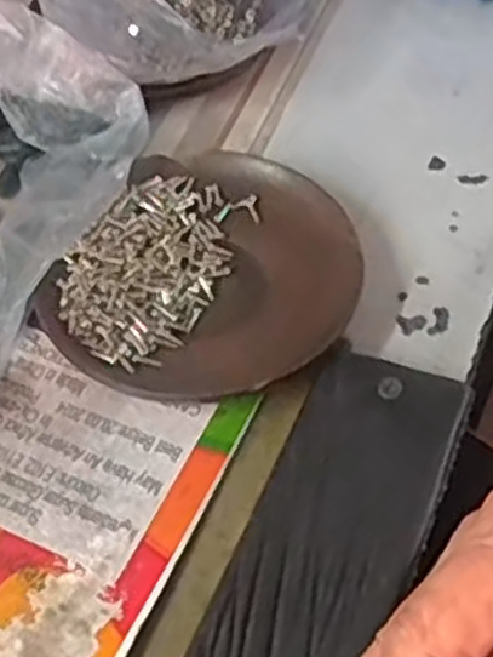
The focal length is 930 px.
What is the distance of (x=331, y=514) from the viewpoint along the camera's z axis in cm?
28.2

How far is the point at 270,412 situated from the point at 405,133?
148 mm

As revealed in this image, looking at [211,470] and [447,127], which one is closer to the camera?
[211,470]

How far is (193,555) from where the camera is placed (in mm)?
285

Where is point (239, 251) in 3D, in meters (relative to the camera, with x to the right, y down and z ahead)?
(-0.003, -0.029, 0.353)

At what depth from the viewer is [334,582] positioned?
0.884ft

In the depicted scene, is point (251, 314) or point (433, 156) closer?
point (251, 314)

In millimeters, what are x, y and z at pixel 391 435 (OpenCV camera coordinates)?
(46, 34, 297)

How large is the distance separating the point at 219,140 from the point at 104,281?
0.337ft

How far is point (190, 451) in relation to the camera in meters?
0.305

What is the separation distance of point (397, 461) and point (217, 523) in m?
0.059

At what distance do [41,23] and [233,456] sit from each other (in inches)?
7.36

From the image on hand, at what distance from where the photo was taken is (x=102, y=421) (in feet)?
1.031

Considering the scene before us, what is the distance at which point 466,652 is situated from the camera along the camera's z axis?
0.711ft

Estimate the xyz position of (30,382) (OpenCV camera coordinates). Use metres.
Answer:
(-0.076, 0.019, 0.326)

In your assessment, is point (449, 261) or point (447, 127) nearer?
point (449, 261)

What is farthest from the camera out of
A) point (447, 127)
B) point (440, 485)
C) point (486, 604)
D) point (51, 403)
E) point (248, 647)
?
point (447, 127)

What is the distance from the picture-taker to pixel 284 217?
35.6 cm

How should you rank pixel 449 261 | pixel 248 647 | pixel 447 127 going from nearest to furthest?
pixel 248 647
pixel 449 261
pixel 447 127

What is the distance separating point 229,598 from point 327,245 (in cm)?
13.6

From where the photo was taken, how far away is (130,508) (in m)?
0.294

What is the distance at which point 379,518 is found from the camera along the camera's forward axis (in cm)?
28.1

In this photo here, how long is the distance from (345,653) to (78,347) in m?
0.131
